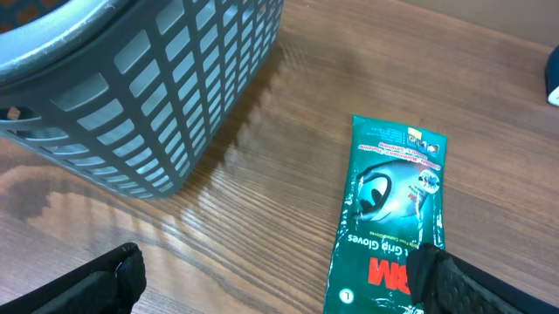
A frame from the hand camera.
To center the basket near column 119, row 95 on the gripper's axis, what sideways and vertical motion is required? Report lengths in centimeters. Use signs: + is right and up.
[-9.5, 3.2]

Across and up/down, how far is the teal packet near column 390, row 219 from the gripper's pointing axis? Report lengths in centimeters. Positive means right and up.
[13.8, -15.2]

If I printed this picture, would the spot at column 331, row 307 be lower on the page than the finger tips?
yep

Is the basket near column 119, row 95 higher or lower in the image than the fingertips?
higher

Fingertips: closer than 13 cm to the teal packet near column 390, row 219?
nope

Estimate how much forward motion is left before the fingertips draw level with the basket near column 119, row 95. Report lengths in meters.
0.095

